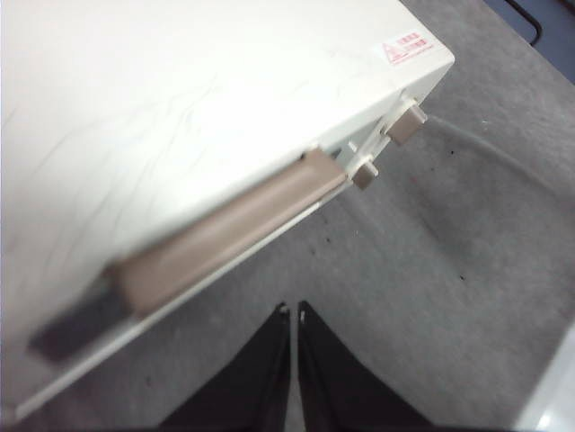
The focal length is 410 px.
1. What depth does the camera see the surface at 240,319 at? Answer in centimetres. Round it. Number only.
37
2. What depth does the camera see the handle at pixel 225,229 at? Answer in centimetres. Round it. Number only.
20
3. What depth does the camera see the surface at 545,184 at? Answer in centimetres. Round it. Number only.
59
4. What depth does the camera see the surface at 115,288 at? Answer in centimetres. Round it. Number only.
18
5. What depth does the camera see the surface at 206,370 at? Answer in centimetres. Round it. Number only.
34
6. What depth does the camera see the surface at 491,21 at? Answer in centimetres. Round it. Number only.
77
